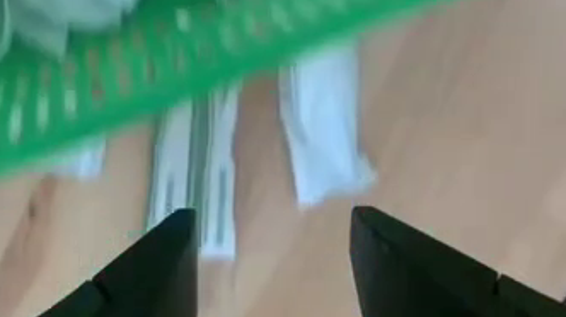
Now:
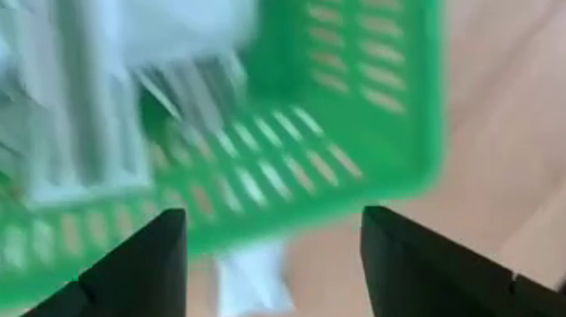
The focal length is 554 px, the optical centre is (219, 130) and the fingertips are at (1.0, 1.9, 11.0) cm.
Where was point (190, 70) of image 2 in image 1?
out of view
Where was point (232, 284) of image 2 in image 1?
[304, 161]
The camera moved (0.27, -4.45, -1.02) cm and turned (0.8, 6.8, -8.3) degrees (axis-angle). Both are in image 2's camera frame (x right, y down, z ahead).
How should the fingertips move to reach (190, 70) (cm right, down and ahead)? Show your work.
In image 1: out of view, so can't triangulate
Estimated depth ≈ 15.3 cm
Right of the camera = (x - centre x) × depth / focal length = (190 - 219) × 15.3 / 554 = -0.8 cm
Down from the camera = (y - centre y) × depth / focal length = (70 - 130) × 15.3 / 554 = -1.7 cm
Offset = (right, down, depth) - fingertips = (-0.8, -1.7, 15.3) - (1.0, 1.9, 11.0) = (-1.8, -3.6, 4.3) cm
Is that point where the fingertips would close? no
